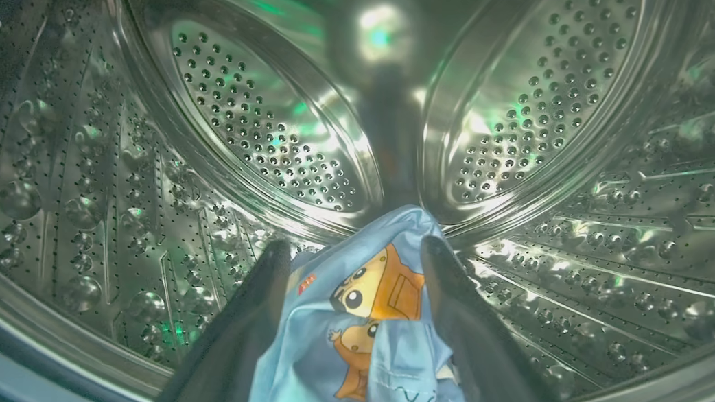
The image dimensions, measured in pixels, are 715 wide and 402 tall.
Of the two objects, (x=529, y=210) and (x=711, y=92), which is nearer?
(x=711, y=92)

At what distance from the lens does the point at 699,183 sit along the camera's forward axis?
0.746ft

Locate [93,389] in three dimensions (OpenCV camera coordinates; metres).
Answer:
(-0.128, 0.092, 0.161)

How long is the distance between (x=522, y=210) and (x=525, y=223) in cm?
1.4

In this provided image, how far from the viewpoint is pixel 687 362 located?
0.134 m

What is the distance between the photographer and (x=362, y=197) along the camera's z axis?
0.398m

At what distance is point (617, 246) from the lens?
0.273 m

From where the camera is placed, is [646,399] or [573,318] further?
[573,318]

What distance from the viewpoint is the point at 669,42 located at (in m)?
0.247

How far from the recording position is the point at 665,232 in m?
0.243

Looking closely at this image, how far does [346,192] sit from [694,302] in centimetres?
30.8

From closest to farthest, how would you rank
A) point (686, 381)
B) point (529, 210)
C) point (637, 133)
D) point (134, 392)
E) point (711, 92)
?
point (686, 381), point (134, 392), point (711, 92), point (637, 133), point (529, 210)

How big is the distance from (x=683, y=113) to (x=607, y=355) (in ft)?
0.636

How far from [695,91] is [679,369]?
219 mm

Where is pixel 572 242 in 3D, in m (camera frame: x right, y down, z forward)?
(0.202, 0.039, 0.312)

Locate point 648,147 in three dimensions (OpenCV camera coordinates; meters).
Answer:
(0.246, -0.045, 0.271)

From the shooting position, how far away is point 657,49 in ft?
0.841

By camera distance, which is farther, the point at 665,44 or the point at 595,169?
the point at 595,169

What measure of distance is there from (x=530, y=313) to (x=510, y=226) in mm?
105

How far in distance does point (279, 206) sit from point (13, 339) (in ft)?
0.885

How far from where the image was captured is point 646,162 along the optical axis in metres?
0.272

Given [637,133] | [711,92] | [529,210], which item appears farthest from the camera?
[529,210]

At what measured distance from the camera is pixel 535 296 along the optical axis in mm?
314
